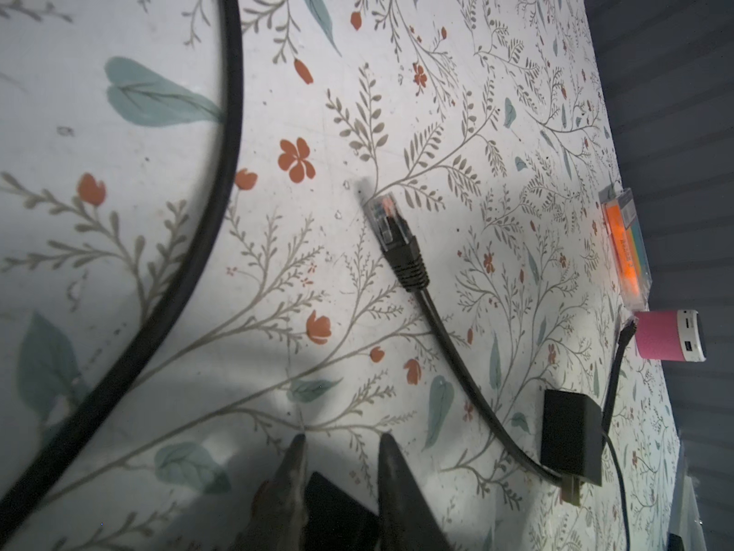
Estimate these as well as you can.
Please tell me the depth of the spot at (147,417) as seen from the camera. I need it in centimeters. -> 7.6 cm.
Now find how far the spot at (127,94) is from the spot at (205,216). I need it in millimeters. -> 38 mm.
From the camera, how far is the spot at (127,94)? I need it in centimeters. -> 8.1 cm.
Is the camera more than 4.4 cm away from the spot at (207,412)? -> Yes.
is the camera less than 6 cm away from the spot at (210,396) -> No.
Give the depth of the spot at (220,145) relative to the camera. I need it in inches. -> 3.8 in.
